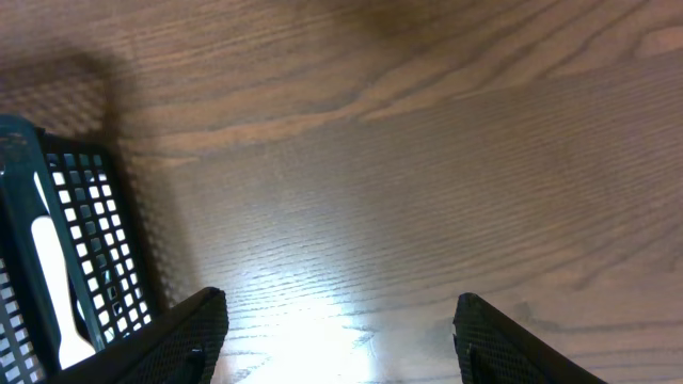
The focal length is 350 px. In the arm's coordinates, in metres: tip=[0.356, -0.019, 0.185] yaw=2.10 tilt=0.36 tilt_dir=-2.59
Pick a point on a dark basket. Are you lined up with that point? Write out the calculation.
Dark basket: at (69, 163)
Where the gripper would land: (342, 216)
Error right in the picture ≈ -0.187 m
Error up in the picture ≈ 0.043 m
Picture right, in the arm's axes = (cos(yaw), sin(yaw)) = (cos(2.10), sin(2.10)) = (-0.505, 0.863)
Picture up, in the arm's axes = (-sin(yaw), cos(yaw)) = (-0.863, -0.505)
Move = error right × picture right + error up × picture up = -0.187 × (-0.505, 0.863) + 0.043 × (-0.863, -0.505) = (0.057, -0.183) m
Target = tip + move = (0.356, -0.019) + (0.057, -0.183) = (0.413, -0.202) m
Distance to move = √(0.057² + (-0.183)²) = 0.192 m
Lined up (within 0.02 m)? 0.192 ≥ 0.02, so no
